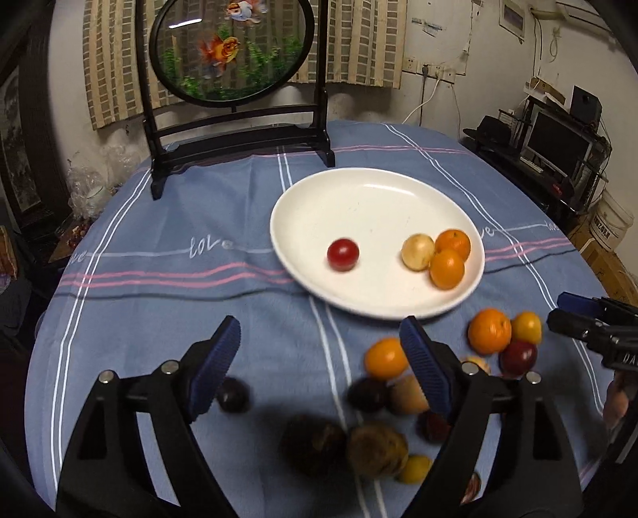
Would turning the camera to the left make the pale yellow fruit near (417, 252) drift toward the edge of the frame?
yes
Suppose the image were accidentally flipped left-to-right. On which side of centre would the pale yellow fruit near (417, 252) then be, right or left?
left
